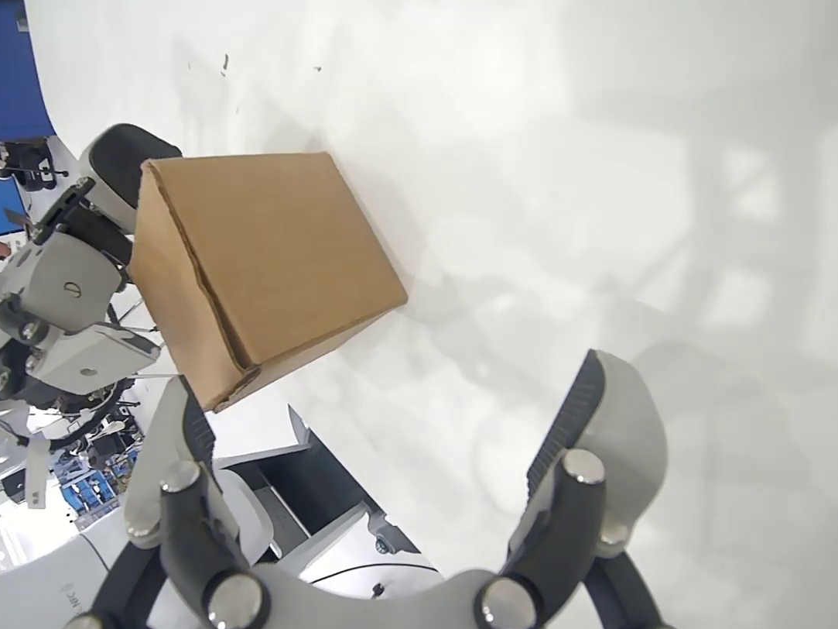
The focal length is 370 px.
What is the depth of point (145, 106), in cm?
26.9
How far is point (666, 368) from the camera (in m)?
0.12
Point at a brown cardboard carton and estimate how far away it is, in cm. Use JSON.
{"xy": [259, 264], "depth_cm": 13.2}
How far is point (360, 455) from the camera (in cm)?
25.9
